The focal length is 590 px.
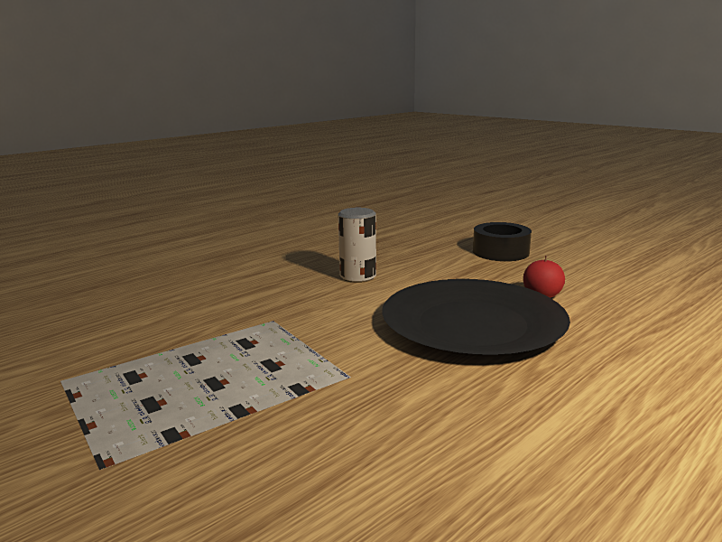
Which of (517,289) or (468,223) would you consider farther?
(468,223)

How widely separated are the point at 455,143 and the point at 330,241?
157.8 centimetres

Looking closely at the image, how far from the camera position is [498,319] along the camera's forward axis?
88.0cm

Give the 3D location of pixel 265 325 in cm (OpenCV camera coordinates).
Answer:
(-14.2, 8.2, 88.2)

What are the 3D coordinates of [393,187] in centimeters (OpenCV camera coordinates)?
(9.8, -25.5, 179.9)

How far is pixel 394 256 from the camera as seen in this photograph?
1.180m

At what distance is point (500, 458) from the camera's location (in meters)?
0.583

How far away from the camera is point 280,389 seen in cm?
71.0

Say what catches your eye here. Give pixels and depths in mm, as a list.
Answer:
- can (357, 244): 1015 mm
- plate (476, 316): 890 mm

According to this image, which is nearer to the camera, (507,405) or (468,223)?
(507,405)

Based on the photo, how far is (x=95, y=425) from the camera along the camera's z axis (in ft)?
2.120

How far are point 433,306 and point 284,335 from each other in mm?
241

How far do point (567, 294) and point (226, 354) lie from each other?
0.557 meters

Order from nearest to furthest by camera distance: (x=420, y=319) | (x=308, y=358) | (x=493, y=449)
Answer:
(x=493, y=449) → (x=308, y=358) → (x=420, y=319)

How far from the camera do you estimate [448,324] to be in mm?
865

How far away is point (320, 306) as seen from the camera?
3.104ft

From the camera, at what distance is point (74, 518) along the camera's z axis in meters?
0.516

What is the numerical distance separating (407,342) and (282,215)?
2.517ft
